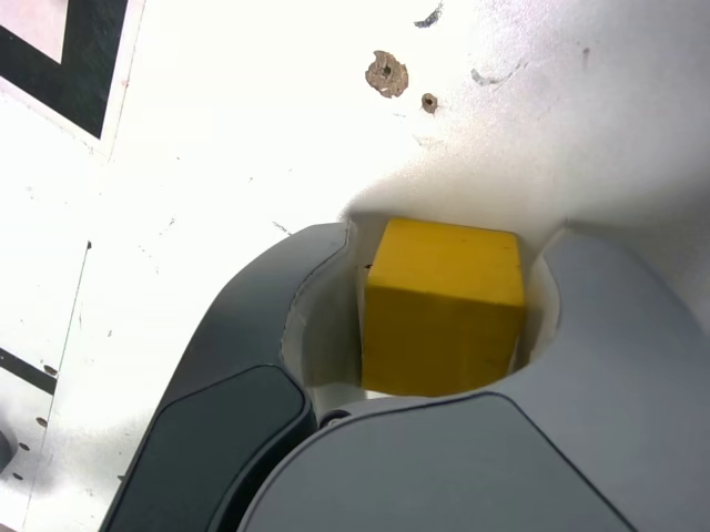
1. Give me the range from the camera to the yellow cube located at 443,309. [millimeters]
111
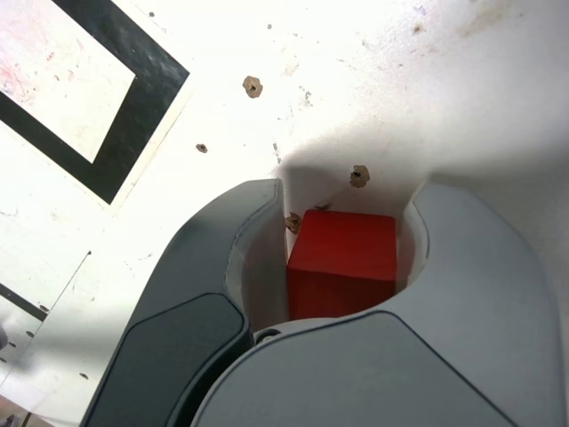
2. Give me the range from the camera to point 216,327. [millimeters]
69
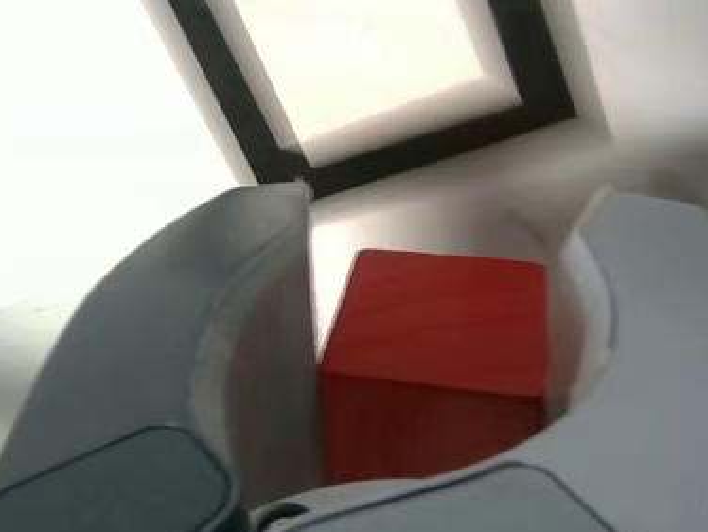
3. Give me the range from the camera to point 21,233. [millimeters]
256
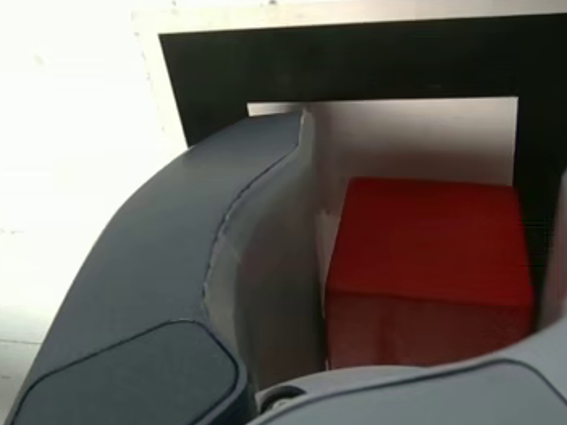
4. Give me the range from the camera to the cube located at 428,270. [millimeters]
126
